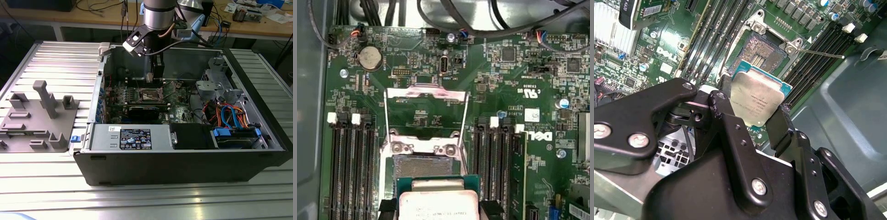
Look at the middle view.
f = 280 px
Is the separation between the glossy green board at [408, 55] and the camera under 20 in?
Yes.

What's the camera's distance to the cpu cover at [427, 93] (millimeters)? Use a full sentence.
In camera coordinates, the cpu cover at [427, 93] has a depth of 249 mm.

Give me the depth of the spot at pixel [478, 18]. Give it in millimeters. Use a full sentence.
In this image, the depth of the spot at pixel [478, 18] is roughly 267 mm.

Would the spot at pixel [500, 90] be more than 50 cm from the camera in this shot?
No.

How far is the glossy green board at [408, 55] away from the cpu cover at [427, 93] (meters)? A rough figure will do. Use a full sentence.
distance from the glossy green board at [408, 55] to the cpu cover at [427, 93] is roughly 0.04 m

